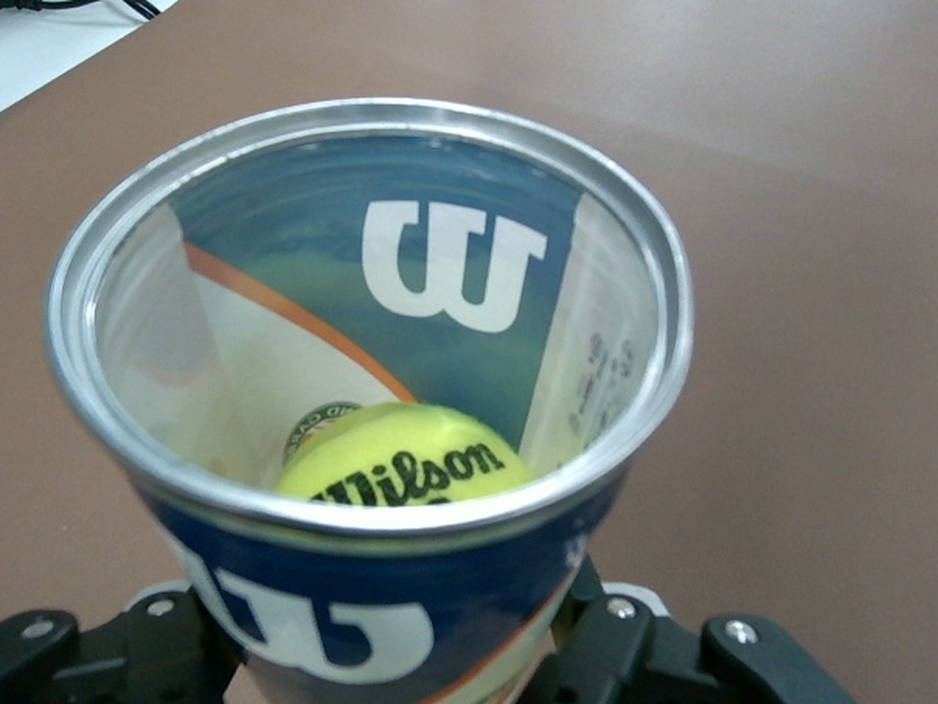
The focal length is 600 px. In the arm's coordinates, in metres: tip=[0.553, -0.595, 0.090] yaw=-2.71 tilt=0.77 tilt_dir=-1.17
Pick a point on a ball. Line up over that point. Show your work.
Ball: at (402, 463)
Going straight down, the gripper lands at: (408, 565)
Offset right in the picture ≈ 0.000 m
Offset up in the picture ≈ 0.010 m
Picture right, in the arm's axes = (cos(yaw), sin(yaw)) = (cos(-2.71), sin(-2.71)) = (-0.908, -0.418)
Picture up, in the arm's axes = (-sin(yaw), cos(yaw)) = (0.418, -0.908)
Move = offset right × picture right + offset up × picture up = 0.000 × (-0.908, -0.418) + 0.010 × (0.418, -0.908) = (0.004, -0.009) m
New position = tip + move = (0.553, -0.595) + (0.004, -0.009) = (0.557, -0.604) m
Distance to move = √(0.004² + (-0.009)²) = 0.010 m
Already lined up (within 0.02 m)? 0.010 < 0.02, so yes
